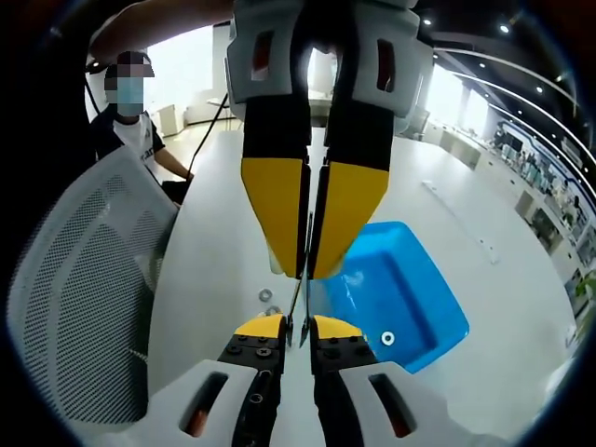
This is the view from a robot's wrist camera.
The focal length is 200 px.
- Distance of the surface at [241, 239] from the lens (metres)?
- roughly 0.264 metres
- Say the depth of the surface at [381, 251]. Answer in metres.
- roughly 0.252 metres
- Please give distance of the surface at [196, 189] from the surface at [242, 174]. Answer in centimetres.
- roughly 35.1 centimetres
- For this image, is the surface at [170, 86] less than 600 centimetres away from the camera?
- yes
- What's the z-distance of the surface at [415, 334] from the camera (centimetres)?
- roughly 16.9 centimetres
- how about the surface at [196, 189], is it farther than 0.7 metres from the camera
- no
